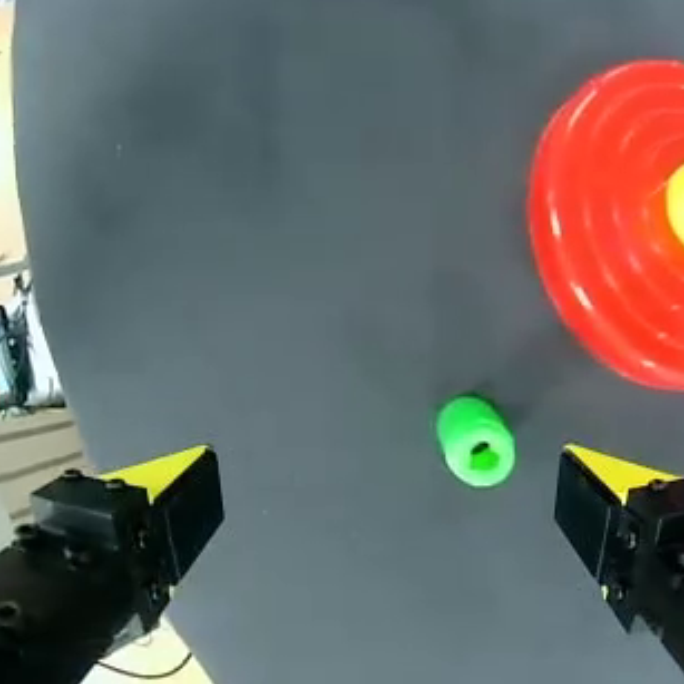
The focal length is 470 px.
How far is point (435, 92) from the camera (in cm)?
22.4
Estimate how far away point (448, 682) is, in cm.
19.2
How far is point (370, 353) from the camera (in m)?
0.214
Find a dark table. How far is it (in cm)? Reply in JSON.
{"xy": [277, 103], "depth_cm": 22.8}
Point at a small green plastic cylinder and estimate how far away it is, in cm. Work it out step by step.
Position in the image: (477, 440)
Edge pixels: (444, 457), (506, 426)
Size in the image = √((506 − 444)² + (457 − 426)²) = 69 px
Actual size ≈ 2.4 cm
Distance = focal length × actual size / size in the image = 470 × 2.4 / 69 = 16.3 cm
